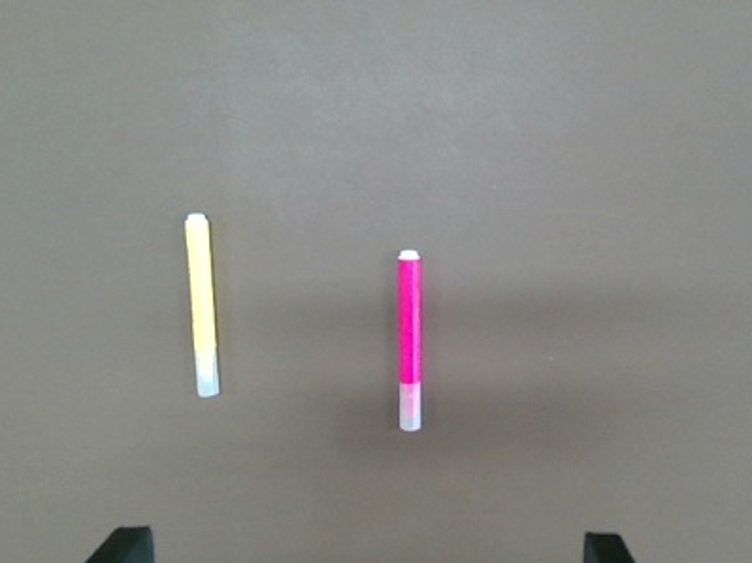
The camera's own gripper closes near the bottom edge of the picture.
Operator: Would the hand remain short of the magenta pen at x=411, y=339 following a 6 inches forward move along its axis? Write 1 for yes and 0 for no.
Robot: 1
